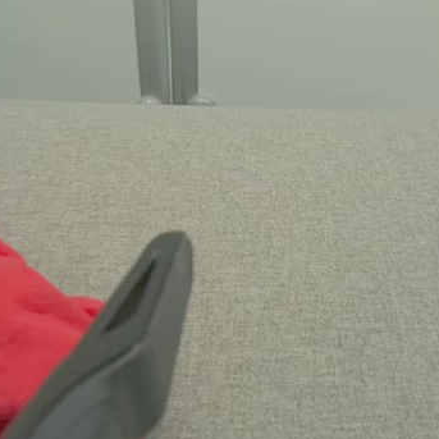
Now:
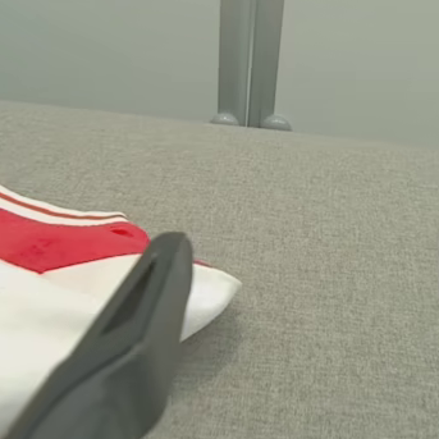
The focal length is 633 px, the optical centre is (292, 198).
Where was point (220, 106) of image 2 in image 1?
[142, 89]
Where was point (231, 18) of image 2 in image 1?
out of view
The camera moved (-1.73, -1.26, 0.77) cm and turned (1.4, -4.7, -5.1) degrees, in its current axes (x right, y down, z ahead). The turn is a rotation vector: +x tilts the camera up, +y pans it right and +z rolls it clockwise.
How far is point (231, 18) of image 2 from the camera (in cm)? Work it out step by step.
In image 1: out of view, so can't triangulate
Depth by eye ≈ 74.5 cm
